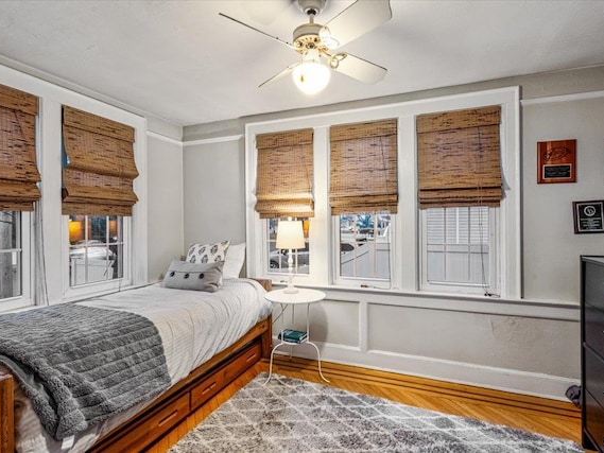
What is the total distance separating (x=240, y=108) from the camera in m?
3.39

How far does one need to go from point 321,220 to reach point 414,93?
4.63 ft

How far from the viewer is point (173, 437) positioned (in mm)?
2152

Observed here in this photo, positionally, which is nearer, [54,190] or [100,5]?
[100,5]

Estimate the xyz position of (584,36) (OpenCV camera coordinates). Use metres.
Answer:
(1.73, -1.16, 2.01)

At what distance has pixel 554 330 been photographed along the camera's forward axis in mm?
2516

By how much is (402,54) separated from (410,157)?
918 millimetres

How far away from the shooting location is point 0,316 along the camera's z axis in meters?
2.15

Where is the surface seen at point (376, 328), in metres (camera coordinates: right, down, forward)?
(0.68, 0.94, 3.08)

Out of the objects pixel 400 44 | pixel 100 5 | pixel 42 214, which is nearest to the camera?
pixel 100 5

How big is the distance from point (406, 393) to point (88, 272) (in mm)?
2887

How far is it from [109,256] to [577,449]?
3.84 m

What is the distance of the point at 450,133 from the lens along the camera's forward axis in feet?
9.25

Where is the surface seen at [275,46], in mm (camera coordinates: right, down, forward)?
(-167, -1147, 2162)

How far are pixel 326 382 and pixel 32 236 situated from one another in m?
2.55

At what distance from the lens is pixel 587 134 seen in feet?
7.97

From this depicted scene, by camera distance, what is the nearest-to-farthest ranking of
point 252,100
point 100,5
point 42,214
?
point 100,5, point 42,214, point 252,100

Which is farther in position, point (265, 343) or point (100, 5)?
point (265, 343)

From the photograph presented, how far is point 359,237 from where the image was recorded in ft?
10.7

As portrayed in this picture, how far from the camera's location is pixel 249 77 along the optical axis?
8.73 ft

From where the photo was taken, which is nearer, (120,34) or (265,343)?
(120,34)

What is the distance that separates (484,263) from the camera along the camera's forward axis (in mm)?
2831

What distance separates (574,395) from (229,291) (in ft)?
8.94
